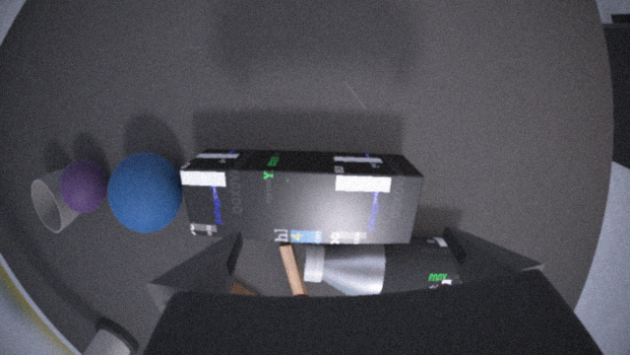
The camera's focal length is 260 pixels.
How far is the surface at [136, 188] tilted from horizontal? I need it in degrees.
38°
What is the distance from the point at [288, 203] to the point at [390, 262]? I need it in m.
0.09 metres
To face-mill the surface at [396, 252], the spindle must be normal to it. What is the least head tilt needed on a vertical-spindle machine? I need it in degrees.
65°
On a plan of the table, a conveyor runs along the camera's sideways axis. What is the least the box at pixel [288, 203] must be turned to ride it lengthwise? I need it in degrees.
2°
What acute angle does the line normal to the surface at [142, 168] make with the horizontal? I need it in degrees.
24°
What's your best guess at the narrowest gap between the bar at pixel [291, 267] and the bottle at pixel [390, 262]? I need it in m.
0.01 metres
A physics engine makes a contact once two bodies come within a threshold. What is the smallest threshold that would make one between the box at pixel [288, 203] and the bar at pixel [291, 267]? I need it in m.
0.03 metres
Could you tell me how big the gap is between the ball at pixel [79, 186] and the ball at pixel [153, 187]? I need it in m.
0.03 metres
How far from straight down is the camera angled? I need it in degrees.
21°
